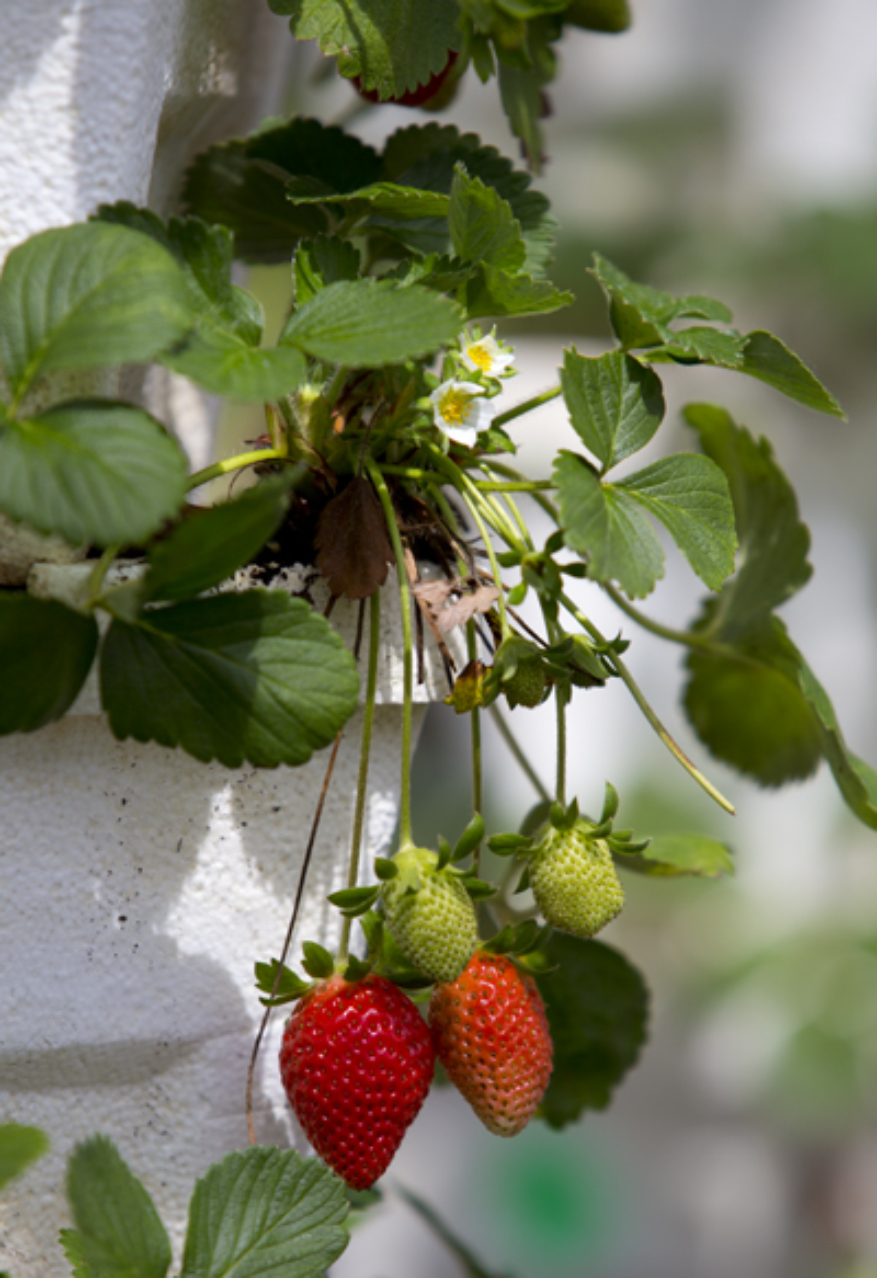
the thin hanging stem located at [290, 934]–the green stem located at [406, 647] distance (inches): 2.5
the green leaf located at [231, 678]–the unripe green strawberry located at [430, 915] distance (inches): 2.3
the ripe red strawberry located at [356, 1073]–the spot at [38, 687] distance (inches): 3.8
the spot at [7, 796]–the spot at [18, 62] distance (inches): 5.4
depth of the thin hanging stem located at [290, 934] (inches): 11.8
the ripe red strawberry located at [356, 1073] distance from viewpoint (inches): 11.3
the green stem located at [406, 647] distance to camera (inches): 11.6
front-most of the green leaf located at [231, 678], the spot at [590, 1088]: green leaf located at [231, 678]
